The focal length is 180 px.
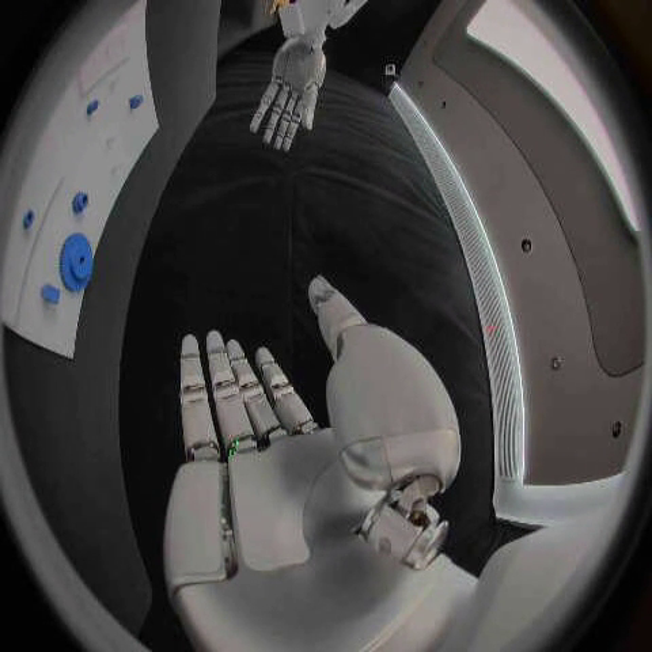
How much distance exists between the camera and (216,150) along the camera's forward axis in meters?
0.666

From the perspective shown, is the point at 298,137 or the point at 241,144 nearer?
the point at 241,144

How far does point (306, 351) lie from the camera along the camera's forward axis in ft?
2.026

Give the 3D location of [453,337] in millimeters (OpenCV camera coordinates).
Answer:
(743, 54, 871)

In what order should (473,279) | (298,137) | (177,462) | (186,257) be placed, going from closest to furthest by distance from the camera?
(177,462)
(186,257)
(298,137)
(473,279)

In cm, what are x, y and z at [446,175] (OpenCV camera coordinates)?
(99.0, -94.3, 105.7)

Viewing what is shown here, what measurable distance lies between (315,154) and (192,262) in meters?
0.781

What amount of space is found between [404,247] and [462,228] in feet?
2.102

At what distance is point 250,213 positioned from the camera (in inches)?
25.98

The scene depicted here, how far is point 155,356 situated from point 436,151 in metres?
2.067

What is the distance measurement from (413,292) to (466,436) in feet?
2.385

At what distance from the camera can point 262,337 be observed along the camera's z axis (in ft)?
1.908

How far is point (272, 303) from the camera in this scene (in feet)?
2.018

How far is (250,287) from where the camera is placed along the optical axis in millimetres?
602

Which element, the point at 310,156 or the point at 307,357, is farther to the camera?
the point at 310,156

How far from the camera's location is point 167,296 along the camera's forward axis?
500 millimetres

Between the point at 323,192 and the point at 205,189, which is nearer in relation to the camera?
the point at 205,189

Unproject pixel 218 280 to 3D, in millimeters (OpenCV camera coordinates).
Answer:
(-352, -124, 570)

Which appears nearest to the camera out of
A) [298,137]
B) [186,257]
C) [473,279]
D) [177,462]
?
[177,462]

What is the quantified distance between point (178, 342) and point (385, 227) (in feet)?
3.244

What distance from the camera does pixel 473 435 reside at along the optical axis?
780mm

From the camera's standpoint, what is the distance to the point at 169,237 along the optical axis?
1.752 ft

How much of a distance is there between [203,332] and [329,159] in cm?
93.6
